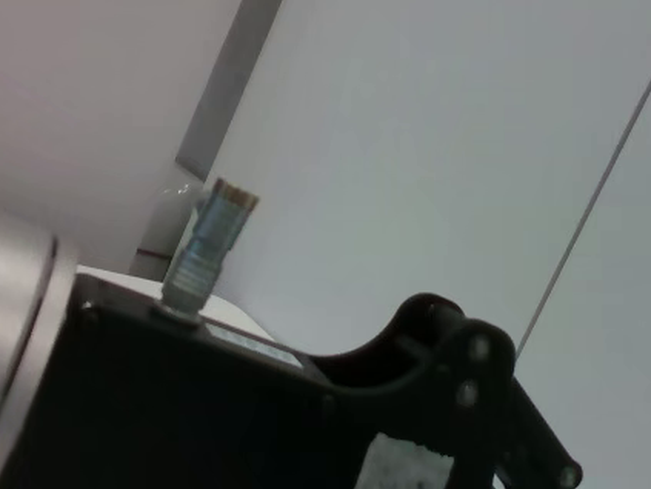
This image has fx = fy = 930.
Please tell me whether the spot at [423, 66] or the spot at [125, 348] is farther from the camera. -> the spot at [423, 66]
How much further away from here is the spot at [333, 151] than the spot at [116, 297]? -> about 24.7 inches
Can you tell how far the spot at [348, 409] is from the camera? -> about 6.7 inches
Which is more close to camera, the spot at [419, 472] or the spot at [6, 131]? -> the spot at [419, 472]
